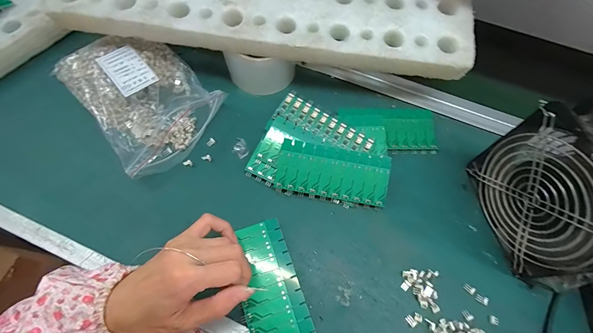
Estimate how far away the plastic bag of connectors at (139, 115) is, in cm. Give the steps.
Edge pixels: (98, 38), (185, 158)
Real size ≈ 20.8 cm
Apparent size = √((185 - 98)² + (158 - 38)²) = 148 px
Focal length ≈ 280 px
Distance from the camera = focal length · real size / apparent size = 280 · 20.8 / 148 = 39.4 cm
